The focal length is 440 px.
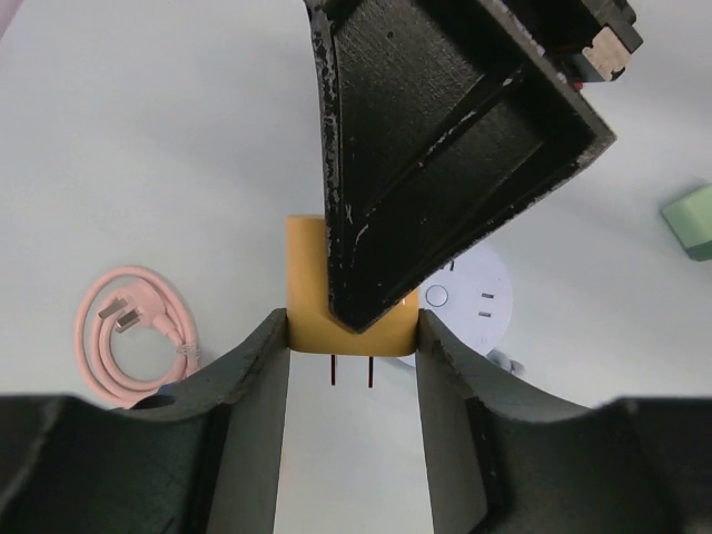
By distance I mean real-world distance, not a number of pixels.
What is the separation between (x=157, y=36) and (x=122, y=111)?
73 millimetres

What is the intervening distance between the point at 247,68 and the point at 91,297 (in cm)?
22.9

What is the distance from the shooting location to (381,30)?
9.3cm

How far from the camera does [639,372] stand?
30.0 centimetres

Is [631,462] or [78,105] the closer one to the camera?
[631,462]

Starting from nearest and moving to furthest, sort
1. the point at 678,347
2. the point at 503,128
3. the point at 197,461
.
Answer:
the point at 197,461
the point at 503,128
the point at 678,347

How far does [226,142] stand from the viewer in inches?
13.99

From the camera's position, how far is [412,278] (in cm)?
11.5

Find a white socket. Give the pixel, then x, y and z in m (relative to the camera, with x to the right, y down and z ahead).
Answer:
[477,306], at (0.078, 0.024, 0.287)

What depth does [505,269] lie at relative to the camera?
289 mm

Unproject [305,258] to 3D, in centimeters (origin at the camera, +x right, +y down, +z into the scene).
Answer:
(-1.6, -0.4, 13.1)

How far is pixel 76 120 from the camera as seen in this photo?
0.38 meters

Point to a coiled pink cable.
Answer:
[134, 334]

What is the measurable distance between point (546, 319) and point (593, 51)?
0.24 meters

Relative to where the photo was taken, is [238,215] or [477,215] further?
[238,215]

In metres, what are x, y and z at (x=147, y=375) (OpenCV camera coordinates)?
(-0.169, 0.084, 0.343)

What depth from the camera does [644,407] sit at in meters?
0.04

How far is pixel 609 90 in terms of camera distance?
12.68 inches

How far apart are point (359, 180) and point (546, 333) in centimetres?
25.0

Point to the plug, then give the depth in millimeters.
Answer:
(306,284), 132 millimeters
